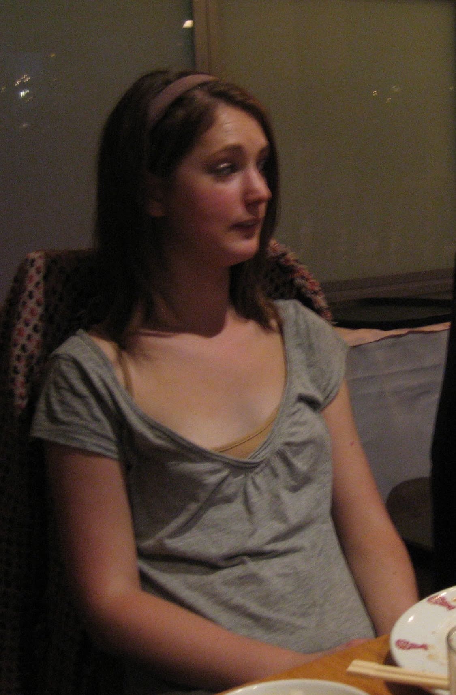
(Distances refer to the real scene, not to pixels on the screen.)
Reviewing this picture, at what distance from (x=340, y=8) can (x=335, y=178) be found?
0.57m

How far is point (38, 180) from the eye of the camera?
208 cm

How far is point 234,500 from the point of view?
3.32 feet

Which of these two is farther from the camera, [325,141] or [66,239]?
[325,141]

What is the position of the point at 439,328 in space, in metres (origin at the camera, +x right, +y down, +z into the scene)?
(0.57, -0.05, 2.12)

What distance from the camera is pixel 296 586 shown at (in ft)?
3.32

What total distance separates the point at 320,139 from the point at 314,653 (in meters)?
2.03

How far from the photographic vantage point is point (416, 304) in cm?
255

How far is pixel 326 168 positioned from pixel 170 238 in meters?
1.70

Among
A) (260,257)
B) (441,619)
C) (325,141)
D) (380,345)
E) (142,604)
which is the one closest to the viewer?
(441,619)

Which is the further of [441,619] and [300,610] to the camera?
[300,610]

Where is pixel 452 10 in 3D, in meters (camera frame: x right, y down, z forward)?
(0.84, -1.26, 2.96)

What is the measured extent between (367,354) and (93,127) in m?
0.96

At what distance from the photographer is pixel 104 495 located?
0.97 metres

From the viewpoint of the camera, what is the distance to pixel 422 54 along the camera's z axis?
293cm

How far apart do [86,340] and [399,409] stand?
1161mm

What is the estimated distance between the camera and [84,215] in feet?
7.05

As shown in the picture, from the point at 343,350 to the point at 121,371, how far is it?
1.25 feet

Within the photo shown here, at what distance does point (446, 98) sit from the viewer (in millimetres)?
3010

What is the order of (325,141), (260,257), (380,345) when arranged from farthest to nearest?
(325,141) → (380,345) → (260,257)

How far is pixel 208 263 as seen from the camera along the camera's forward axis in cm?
112

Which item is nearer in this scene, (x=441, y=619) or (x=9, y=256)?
(x=441, y=619)

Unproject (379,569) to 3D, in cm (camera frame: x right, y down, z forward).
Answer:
(21, 31, 109)
